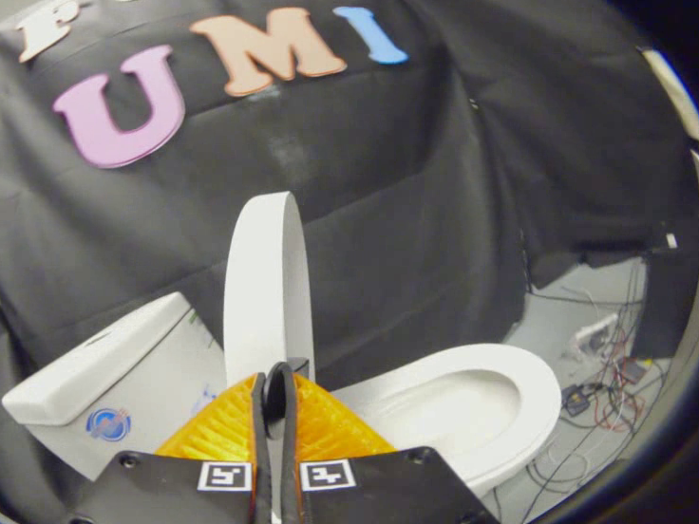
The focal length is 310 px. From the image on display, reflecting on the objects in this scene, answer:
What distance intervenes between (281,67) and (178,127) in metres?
0.30

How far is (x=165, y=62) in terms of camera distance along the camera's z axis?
465 millimetres

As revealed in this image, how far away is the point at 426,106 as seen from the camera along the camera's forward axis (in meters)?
0.81

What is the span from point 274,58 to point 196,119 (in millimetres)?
264

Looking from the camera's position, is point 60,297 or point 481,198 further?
point 481,198

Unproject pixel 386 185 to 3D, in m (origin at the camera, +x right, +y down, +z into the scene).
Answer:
(0.099, -0.219, 0.766)

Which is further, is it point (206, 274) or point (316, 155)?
point (316, 155)

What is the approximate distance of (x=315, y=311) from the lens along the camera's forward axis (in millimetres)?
707

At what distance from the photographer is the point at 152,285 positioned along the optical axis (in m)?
0.54

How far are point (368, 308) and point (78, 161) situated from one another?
792 millimetres

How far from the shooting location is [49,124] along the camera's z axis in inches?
14.93

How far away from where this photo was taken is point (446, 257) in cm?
88.5

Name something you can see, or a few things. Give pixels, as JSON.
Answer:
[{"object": "white toilet lid", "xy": [268, 280]}, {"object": "open seat ring", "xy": [481, 404]}, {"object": "white tank", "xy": [101, 372]}]

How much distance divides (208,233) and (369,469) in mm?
612

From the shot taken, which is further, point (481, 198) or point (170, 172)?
point (481, 198)

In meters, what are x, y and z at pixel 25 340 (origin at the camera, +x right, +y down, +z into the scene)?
(-0.667, 0.208, 0.363)

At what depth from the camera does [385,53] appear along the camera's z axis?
0.72 m

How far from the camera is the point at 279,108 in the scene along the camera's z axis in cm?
61.3
